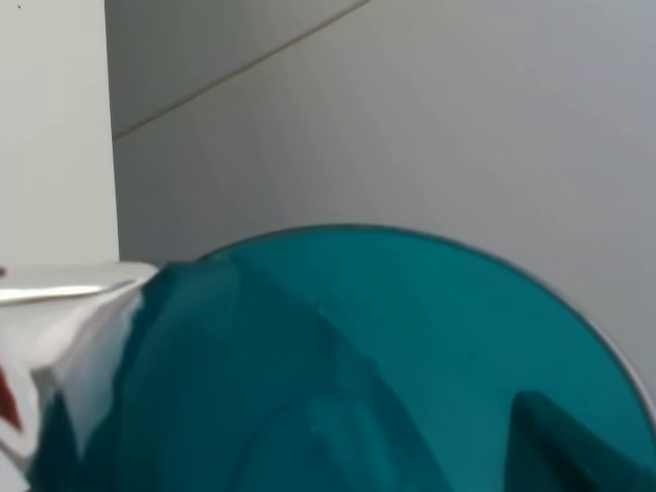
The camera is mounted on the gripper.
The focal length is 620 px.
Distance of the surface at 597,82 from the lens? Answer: 302 millimetres
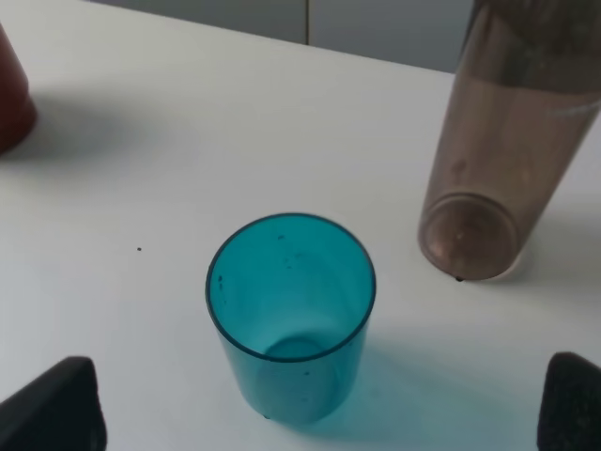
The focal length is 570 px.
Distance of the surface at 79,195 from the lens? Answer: 395 millimetres
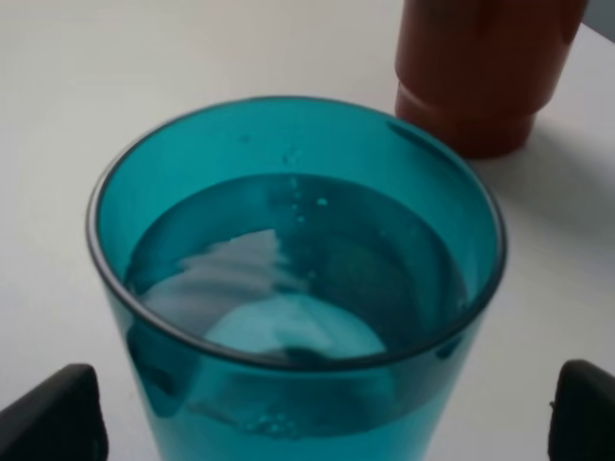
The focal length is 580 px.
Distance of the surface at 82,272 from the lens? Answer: 209 millimetres
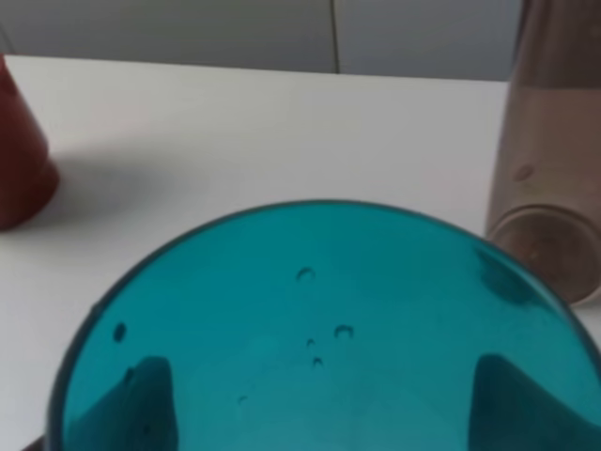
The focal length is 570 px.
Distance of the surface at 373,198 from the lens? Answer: 372 millimetres
